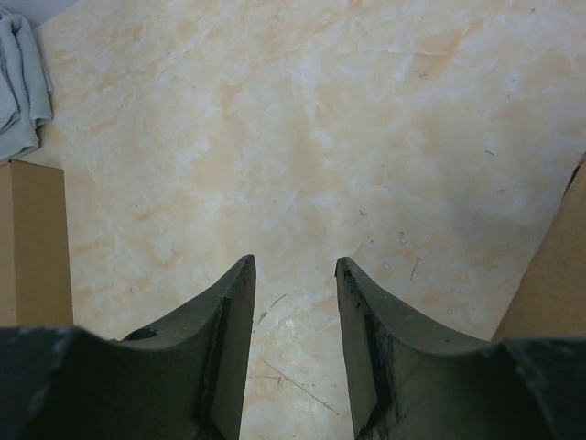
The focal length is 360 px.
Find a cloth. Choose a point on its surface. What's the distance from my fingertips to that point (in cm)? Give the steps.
Where the fingertips would meet: pixel (299, 266), depth ≈ 14.9 cm
Cloth: pixel (18, 82), depth ≈ 44.6 cm
Forward = object depth - fingertip depth = 44.6 - 14.9 = 29.7 cm
Right of the fingertips ≈ -35.2 cm
Down from the fingertips ≈ -19.2 cm
Straight-line distance = √(forward² + right² + down²) = √(29.7² + (-35.2)² + (-19.2)²) = 49.9 cm
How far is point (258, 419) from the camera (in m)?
0.318
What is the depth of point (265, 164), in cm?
33.8
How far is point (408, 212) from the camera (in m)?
0.286
